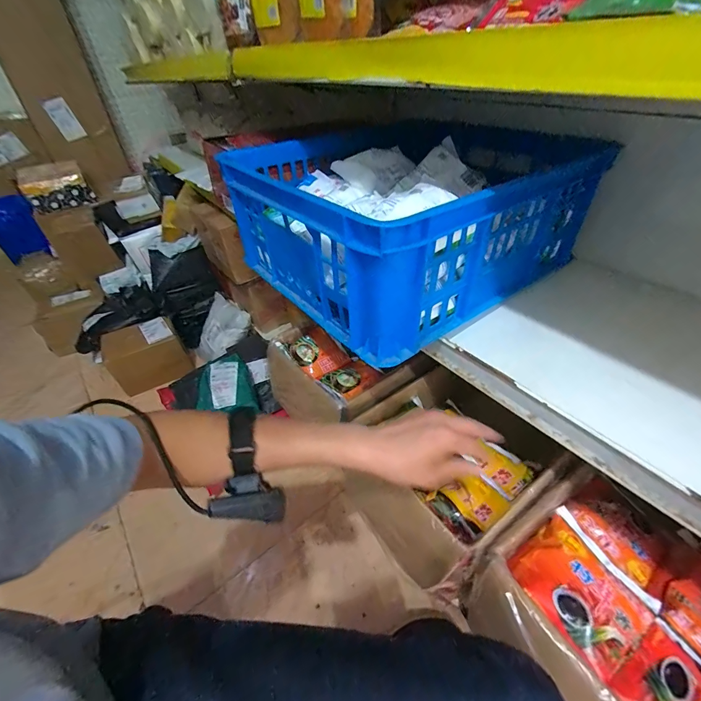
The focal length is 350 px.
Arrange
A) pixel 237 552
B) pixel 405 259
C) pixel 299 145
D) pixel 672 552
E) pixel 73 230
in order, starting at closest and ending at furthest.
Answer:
1. pixel 405 259
2. pixel 672 552
3. pixel 299 145
4. pixel 237 552
5. pixel 73 230

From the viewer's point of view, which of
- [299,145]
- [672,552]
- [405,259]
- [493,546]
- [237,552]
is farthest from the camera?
[237,552]

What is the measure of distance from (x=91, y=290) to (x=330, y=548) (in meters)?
1.243

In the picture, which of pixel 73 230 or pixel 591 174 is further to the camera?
pixel 73 230

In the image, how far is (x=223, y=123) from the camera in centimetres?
127.5

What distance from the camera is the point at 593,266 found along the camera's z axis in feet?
2.077

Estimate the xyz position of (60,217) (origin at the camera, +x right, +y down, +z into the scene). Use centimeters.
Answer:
(-95.8, -43.8, 115.3)

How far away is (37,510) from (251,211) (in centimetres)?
46.1

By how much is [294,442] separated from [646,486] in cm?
35.1

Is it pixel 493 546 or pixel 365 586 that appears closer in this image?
pixel 493 546

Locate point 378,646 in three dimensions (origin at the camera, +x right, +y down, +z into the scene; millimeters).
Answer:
(24, 256, 302)

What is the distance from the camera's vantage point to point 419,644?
0.293 meters

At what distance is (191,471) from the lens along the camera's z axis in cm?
34.0

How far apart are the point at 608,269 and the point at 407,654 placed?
26.16 inches

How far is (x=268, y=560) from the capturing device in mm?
777

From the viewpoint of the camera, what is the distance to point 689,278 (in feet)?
1.835

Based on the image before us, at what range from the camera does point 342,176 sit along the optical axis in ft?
1.967

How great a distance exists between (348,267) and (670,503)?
15.37 inches

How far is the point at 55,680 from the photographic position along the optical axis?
215 mm

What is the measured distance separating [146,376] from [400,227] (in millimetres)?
1152

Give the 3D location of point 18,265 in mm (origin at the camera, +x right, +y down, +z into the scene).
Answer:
(-1262, -323, 1324)

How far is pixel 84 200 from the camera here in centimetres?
117.6

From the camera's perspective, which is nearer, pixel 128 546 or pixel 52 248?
pixel 128 546
